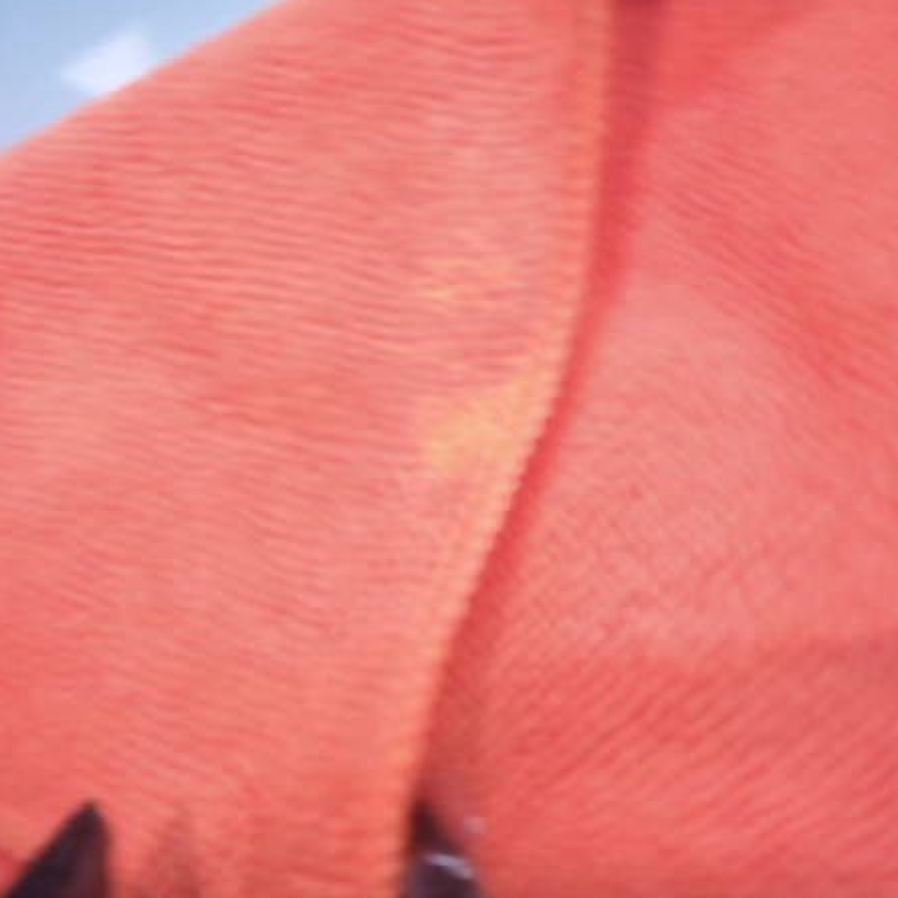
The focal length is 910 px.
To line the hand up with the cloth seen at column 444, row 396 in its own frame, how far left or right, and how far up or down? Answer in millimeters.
Right 20 millimeters and up 28 millimeters.

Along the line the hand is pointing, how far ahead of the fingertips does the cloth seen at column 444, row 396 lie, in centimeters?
Around 4.1 centimeters.

